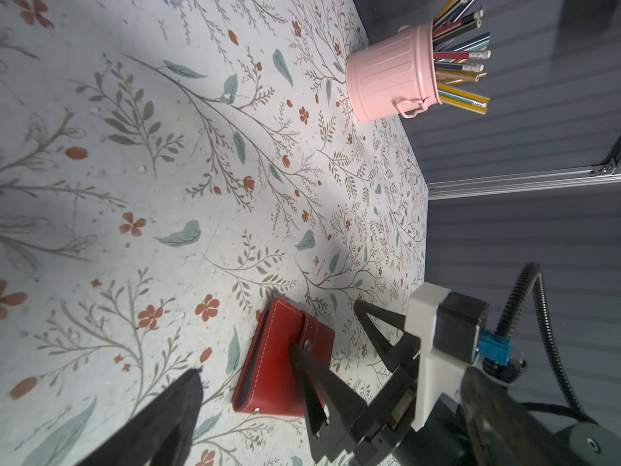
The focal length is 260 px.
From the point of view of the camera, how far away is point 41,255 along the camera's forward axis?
0.405ft

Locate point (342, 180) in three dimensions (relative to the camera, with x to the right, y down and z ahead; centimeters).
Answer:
(4.4, -6.5, 34.4)

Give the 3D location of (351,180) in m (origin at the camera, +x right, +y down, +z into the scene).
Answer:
(0.059, -0.069, 0.365)

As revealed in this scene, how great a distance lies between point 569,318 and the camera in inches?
22.16

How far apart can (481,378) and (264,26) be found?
0.921ft

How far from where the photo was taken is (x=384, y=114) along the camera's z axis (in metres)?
0.374

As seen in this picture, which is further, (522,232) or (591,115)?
(522,232)

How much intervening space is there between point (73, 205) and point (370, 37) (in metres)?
0.519

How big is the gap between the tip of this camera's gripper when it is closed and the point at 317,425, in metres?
0.143

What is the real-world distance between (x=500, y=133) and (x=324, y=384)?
683 mm

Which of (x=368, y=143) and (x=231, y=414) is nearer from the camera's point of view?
(x=231, y=414)

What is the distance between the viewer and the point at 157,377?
15.9cm

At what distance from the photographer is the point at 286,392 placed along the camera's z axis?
22.4 centimetres

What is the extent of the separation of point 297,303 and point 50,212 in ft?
0.613

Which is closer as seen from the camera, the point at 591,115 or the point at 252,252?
the point at 252,252

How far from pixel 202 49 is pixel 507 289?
796 millimetres

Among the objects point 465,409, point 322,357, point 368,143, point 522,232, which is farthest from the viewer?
point 522,232

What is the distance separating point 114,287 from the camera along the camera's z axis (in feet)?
0.473

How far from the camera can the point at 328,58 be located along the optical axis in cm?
32.3

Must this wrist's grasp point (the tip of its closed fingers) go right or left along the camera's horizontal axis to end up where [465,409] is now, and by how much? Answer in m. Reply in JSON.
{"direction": "right", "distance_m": 0.048}

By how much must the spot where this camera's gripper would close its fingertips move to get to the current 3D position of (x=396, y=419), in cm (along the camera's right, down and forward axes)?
(5.3, 6.9, 8.1)

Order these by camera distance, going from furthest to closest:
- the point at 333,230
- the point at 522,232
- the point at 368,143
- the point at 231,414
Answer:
the point at 522,232
the point at 368,143
the point at 333,230
the point at 231,414

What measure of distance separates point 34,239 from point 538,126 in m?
0.800

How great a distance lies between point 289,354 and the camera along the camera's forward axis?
229 mm

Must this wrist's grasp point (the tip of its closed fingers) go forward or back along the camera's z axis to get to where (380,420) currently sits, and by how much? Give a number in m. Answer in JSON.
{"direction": "forward", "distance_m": 0.080}

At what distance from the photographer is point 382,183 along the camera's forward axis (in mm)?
469

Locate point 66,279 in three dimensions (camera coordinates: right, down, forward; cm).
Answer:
(-11.2, 2.0, 13.0)
